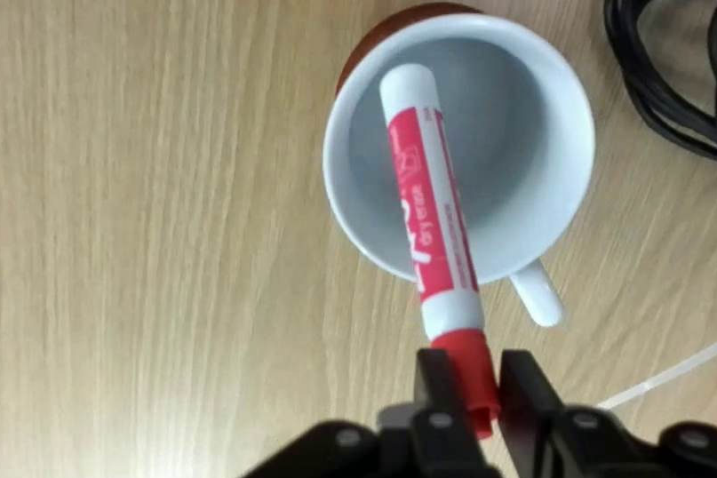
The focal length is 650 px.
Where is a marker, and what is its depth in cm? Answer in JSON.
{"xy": [436, 213], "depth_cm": 18.7}
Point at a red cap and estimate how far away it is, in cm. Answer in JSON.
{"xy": [463, 353], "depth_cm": 16.9}
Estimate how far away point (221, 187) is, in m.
0.326
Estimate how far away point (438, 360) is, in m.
0.160
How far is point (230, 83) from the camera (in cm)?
30.2
